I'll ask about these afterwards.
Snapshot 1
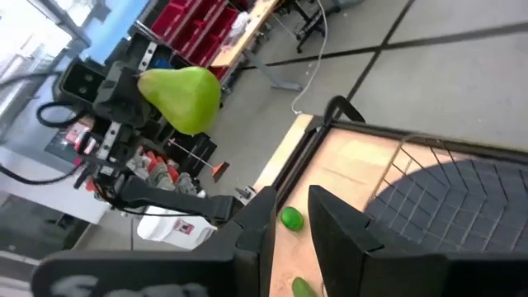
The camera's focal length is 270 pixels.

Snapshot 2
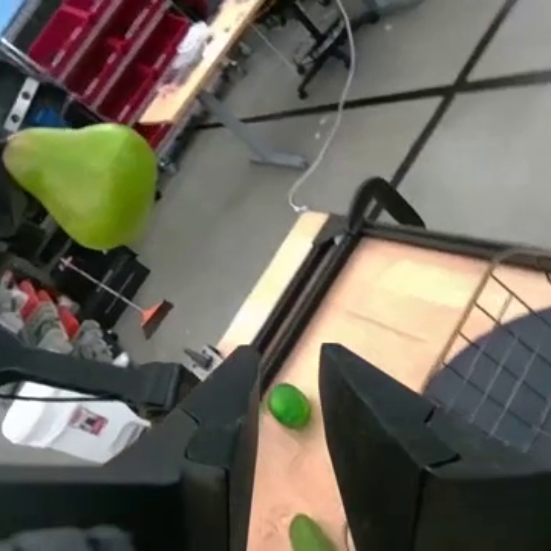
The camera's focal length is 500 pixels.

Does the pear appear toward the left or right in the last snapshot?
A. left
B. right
A
